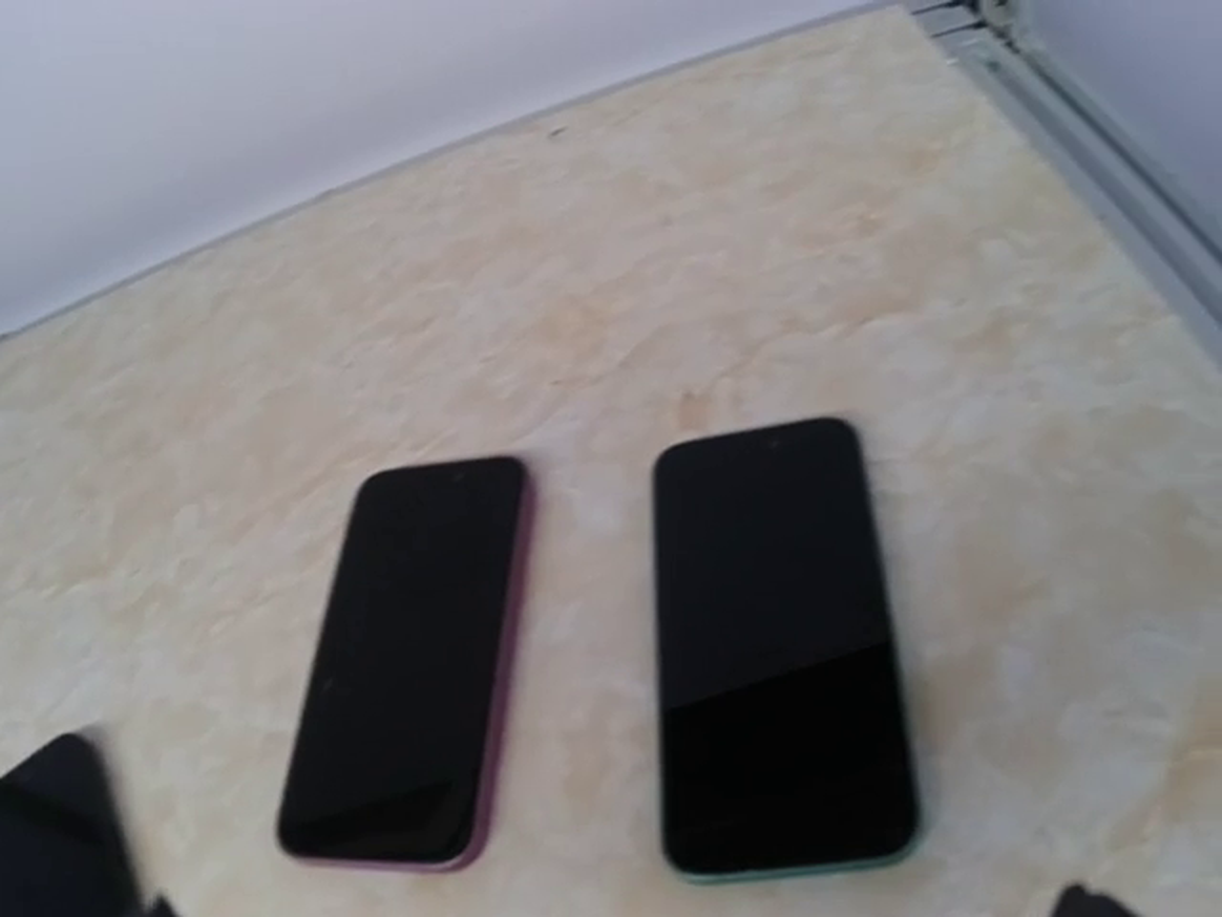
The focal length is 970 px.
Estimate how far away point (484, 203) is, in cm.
47.7
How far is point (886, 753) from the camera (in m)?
0.25
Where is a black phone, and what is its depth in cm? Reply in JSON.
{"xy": [787, 759], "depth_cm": 25.8}
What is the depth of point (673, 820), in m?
0.26
